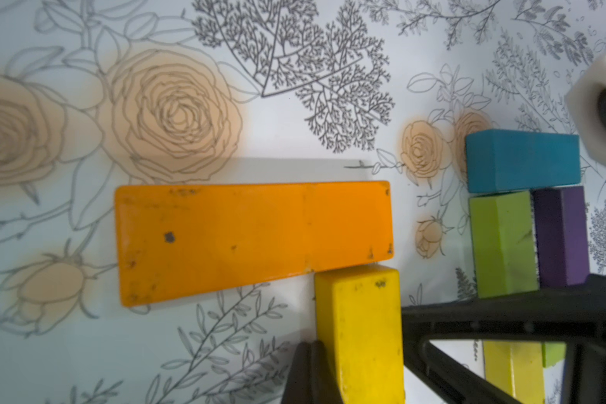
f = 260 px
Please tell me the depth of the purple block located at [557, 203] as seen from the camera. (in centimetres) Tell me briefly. Somewhere near 15.6 cm.
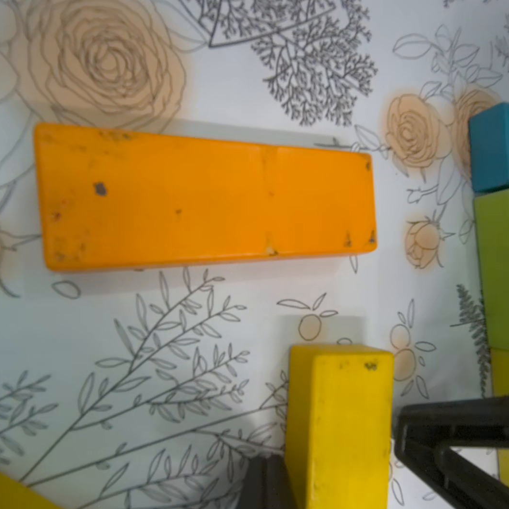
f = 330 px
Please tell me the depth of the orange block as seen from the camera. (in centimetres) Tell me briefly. Somewhere near 7.4 cm.
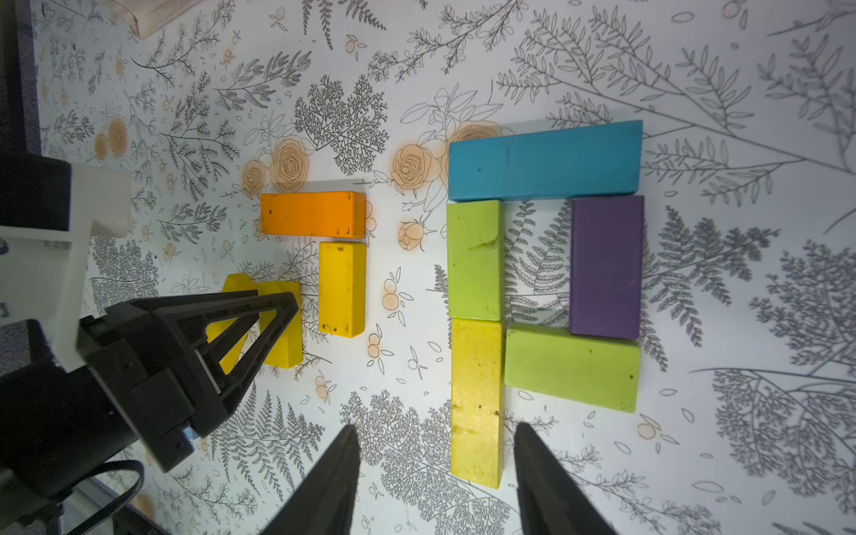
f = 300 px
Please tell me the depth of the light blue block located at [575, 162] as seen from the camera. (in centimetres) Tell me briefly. Somewhere near 14.0 cm.
